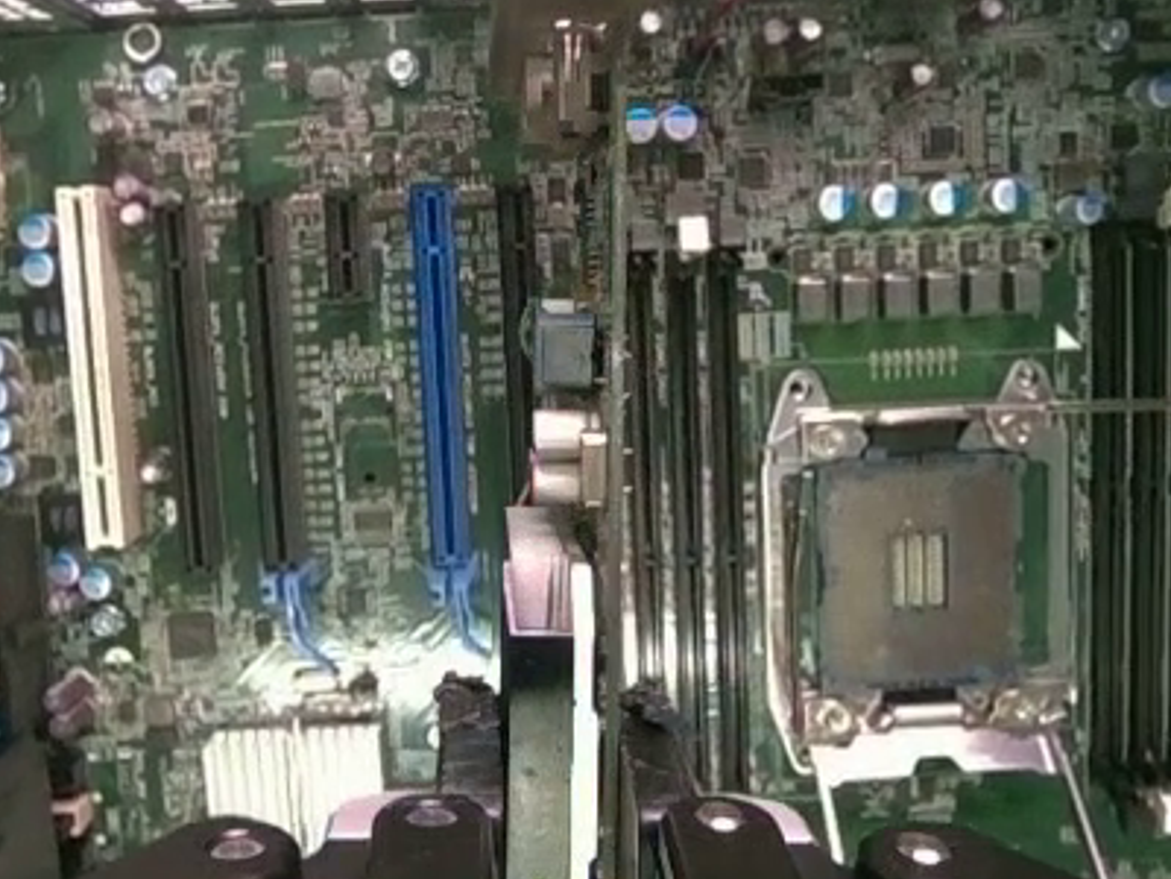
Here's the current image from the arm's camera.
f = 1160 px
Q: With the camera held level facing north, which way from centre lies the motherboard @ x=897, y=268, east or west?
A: East.
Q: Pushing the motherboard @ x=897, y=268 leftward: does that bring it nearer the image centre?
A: Yes.
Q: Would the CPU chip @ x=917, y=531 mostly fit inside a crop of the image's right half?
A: Yes.
